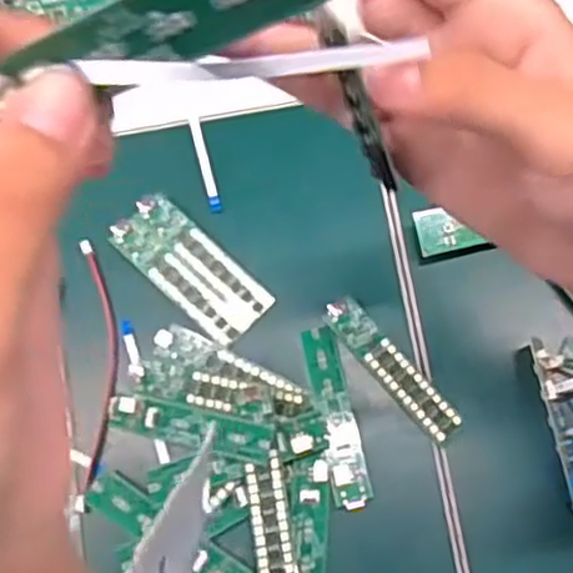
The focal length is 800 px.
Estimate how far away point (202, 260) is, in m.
0.398
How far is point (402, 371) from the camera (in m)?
0.378
